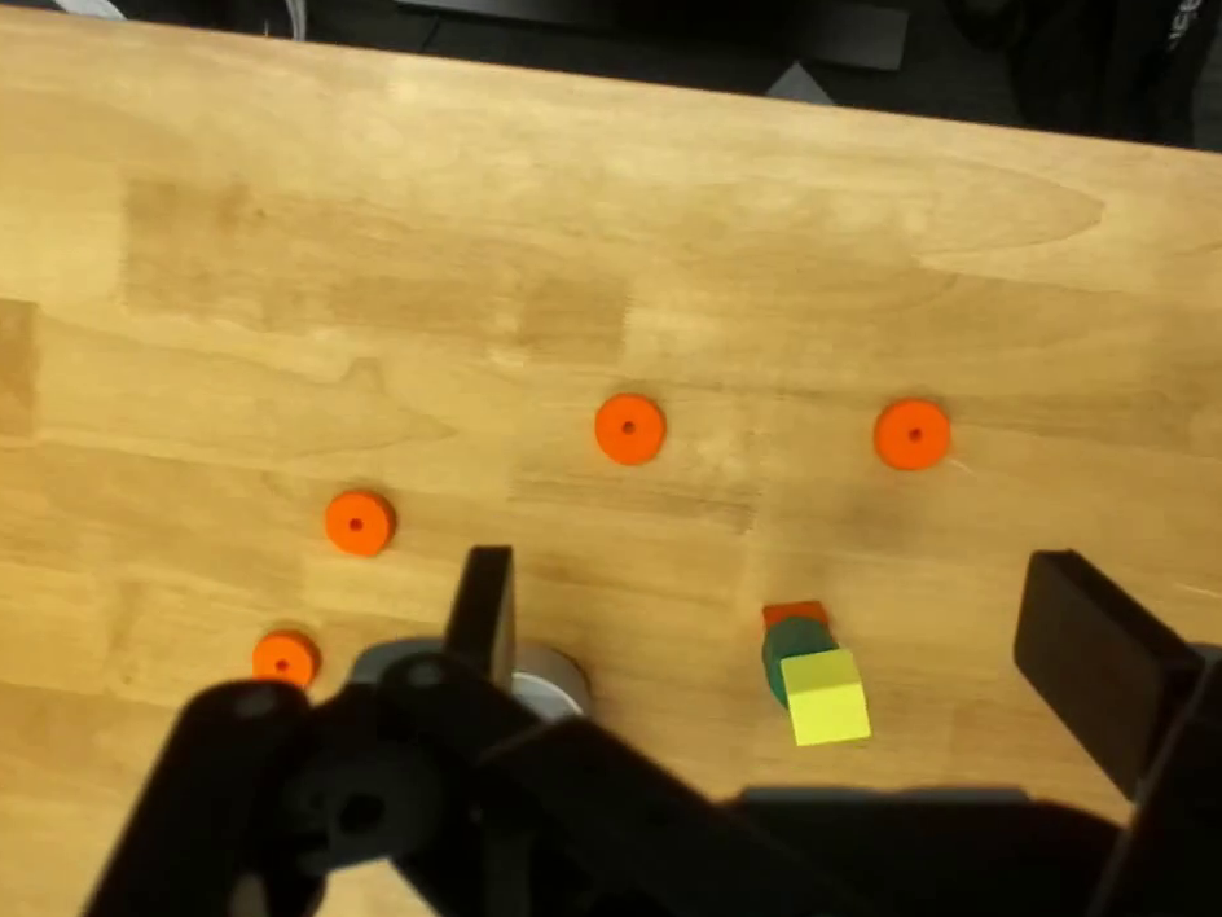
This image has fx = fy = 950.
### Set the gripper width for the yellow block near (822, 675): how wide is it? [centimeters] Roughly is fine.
3

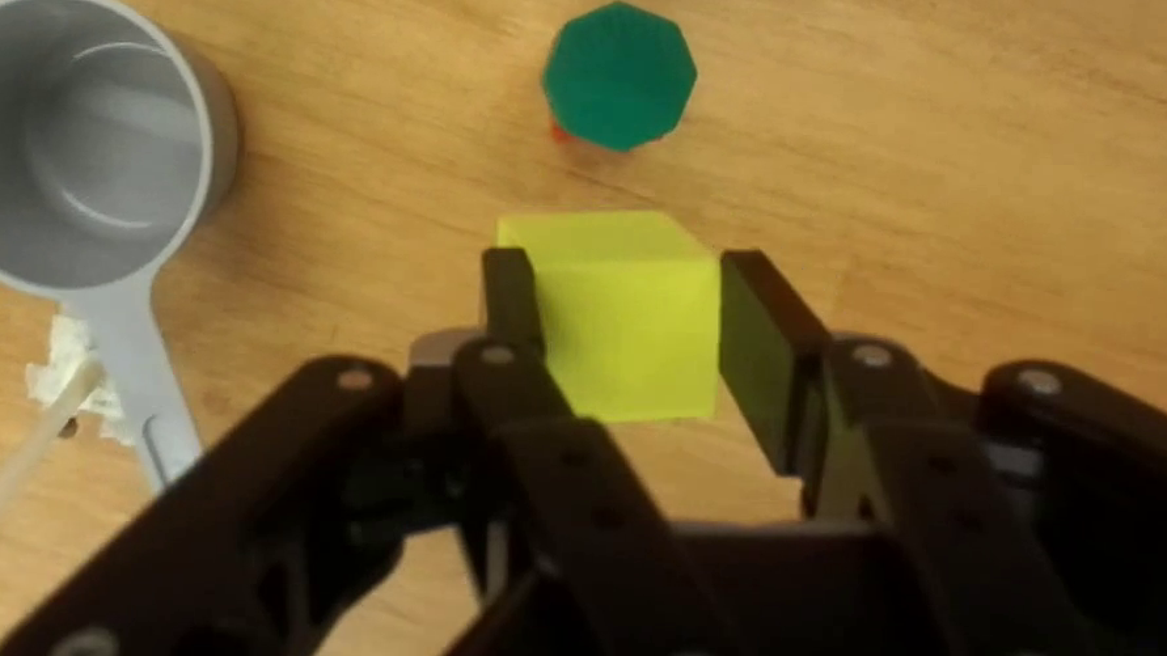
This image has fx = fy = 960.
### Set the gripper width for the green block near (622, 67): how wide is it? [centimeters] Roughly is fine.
4

